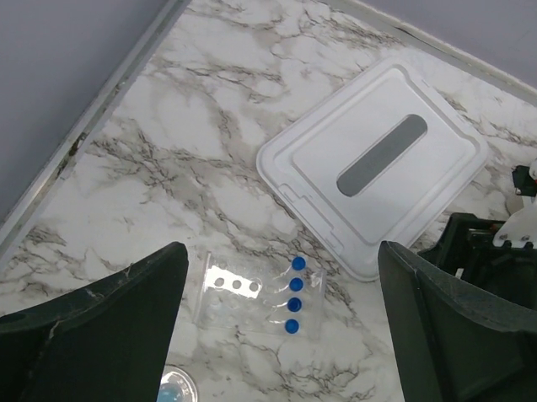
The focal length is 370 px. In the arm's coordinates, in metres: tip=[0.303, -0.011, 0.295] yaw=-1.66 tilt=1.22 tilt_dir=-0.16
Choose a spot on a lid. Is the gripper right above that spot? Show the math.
Lid: at (369, 165)
Going straight down, the gripper lands at: (245, 302)
Error right in the image ~ 0.151 m
Error up in the image ~ 0.172 m
Image right, in the arm's axes = (cos(yaw), sin(yaw)) = (cos(-1.66), sin(-1.66)) = (-0.089, -0.996)
Image up, in the arm's axes = (-sin(yaw), cos(yaw)) = (0.996, -0.089)
Move = error right * image right + error up * image up = 0.151 * (-0.089, -0.996) + 0.172 * (0.996, -0.089) = (0.158, -0.166) m
Goal = tip + move = (0.303, -0.011) + (0.158, -0.166) = (0.461, -0.177) m
Length of the move = sqrt(0.158**2 + (-0.166)**2) = 0.229 m
Lined up (within 0.02 m)? 0.229 >= 0.02, so no
